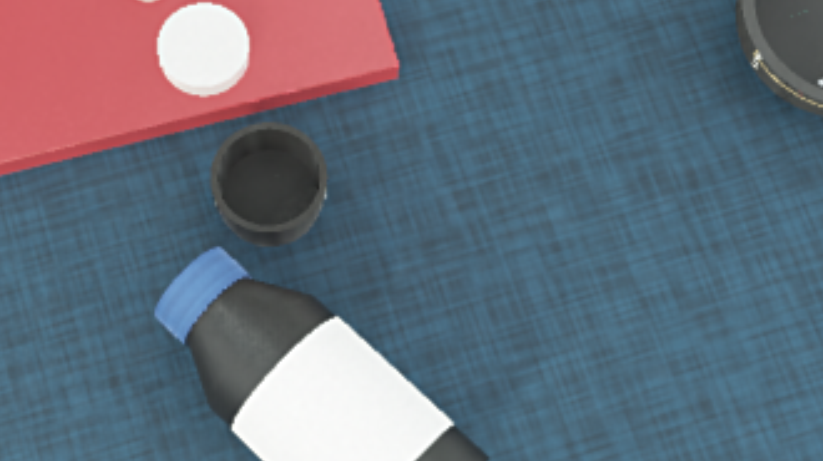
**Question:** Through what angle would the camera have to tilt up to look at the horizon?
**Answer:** 71 deg

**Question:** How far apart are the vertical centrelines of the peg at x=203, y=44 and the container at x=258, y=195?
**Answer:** 5cm

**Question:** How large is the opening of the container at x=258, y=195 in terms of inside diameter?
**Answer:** 3cm

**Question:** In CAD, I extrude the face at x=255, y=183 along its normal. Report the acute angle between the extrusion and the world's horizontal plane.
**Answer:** 90 deg

